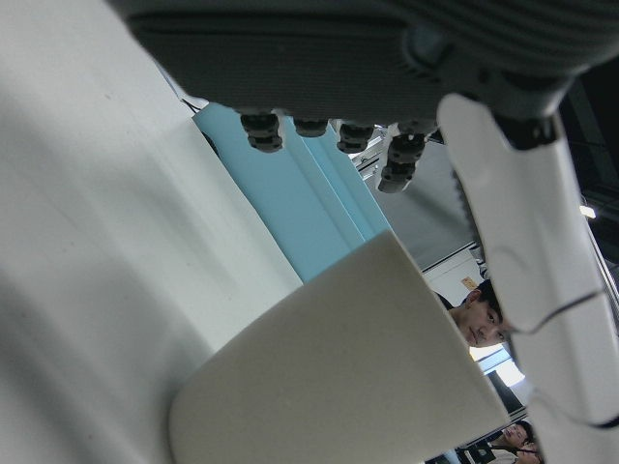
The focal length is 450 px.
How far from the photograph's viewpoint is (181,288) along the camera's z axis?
9.14 inches

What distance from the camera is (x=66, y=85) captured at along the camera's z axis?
9.44 inches

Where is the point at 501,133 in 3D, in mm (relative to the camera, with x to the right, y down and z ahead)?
(32, -16, 74)

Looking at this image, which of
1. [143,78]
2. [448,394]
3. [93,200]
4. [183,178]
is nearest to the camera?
[448,394]

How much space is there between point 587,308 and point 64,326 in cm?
14.5

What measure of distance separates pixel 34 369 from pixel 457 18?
13.5cm

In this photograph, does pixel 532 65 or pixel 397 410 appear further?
pixel 397 410

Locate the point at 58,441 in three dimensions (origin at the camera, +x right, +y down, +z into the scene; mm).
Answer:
(-67, 56, 119)

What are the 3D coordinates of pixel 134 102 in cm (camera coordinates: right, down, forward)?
(-12.9, -9.3, 32.6)

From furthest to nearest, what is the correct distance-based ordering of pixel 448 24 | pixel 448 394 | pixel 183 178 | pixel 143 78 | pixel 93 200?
pixel 143 78, pixel 183 178, pixel 93 200, pixel 448 394, pixel 448 24

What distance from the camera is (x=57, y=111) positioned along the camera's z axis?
0.216 m

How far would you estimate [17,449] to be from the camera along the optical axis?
108 millimetres

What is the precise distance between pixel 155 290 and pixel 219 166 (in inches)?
10.59

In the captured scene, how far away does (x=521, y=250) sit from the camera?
8.1cm

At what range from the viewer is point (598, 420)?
9.3 centimetres

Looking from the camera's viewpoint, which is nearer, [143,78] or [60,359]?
[60,359]

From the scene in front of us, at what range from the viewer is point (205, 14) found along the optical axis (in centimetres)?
7.4

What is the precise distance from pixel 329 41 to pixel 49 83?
204 mm

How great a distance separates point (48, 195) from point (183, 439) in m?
0.105

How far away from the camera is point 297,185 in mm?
493

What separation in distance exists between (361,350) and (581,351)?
0.062 m

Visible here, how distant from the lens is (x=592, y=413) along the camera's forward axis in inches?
3.62
